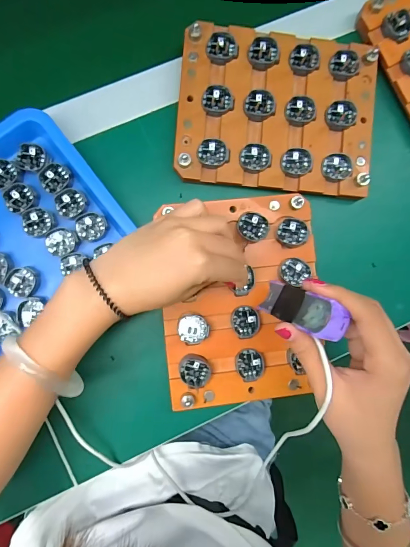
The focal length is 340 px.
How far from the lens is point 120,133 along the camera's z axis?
32.5 cm

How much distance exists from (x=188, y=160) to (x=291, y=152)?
0.323ft

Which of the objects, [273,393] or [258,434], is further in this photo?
[258,434]

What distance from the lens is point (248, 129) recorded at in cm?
32.2

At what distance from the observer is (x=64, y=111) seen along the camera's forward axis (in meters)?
0.324

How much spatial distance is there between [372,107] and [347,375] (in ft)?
0.850

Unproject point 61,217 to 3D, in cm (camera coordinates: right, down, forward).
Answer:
(-13.2, -5.1, 31.0)

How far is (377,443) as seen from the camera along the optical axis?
23.6 cm

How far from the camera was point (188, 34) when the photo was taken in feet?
1.028

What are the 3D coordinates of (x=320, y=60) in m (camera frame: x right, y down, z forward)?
(0.111, -0.204, 0.325)

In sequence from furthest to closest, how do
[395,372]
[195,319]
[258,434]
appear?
[258,434] → [195,319] → [395,372]

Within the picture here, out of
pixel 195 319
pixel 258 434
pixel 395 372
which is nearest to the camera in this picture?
pixel 395 372

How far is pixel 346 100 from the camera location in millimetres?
325

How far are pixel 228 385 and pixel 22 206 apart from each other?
0.250m

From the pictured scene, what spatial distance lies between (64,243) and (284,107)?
24.2 centimetres

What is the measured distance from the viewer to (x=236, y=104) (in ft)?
1.047

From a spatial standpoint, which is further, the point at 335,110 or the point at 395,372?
the point at 335,110

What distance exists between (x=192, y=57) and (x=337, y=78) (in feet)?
0.462

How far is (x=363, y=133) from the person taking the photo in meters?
0.330

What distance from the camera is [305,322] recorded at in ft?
0.775

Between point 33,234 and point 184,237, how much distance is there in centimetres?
15.9

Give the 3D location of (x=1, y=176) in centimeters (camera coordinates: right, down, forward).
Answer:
(-18.3, -8.7, 30.4)

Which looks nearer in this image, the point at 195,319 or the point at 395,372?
the point at 395,372
